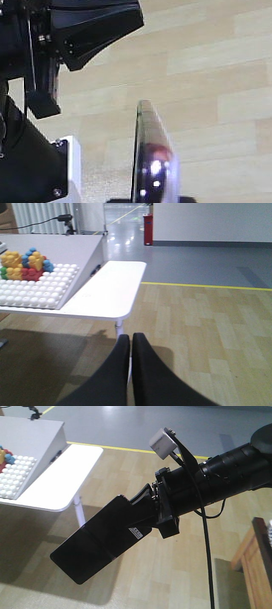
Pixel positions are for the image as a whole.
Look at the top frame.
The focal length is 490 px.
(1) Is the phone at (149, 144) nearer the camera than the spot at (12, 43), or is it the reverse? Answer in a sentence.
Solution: Checking the phone at (149, 144) against the spot at (12, 43), the one with less depth is the phone at (149, 144).
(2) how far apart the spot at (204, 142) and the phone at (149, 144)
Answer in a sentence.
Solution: The distance from the spot at (204, 142) to the phone at (149, 144) is 140.2 centimetres.
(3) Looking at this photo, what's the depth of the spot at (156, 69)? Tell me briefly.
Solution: The spot at (156, 69) sits 178.1 centimetres from the camera.
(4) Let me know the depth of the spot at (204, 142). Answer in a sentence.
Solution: The camera sees the spot at (204, 142) at a depth of 149.2 centimetres.
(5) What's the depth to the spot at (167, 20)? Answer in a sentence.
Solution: The spot at (167, 20) appears at a camera distance of 193.9 centimetres.
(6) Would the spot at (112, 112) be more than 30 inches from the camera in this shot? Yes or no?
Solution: yes
